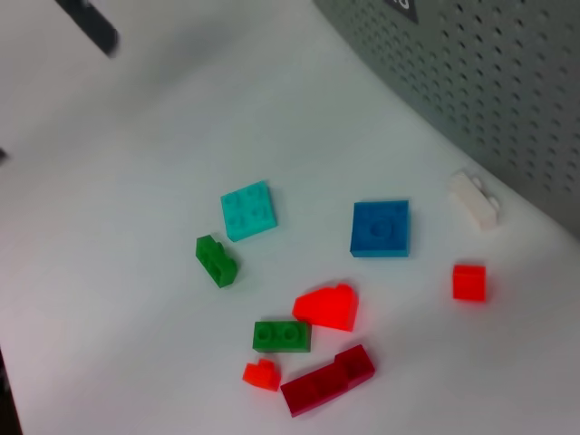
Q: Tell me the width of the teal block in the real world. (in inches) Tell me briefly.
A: To grasp the teal block, the gripper must open about 1.3 inches.
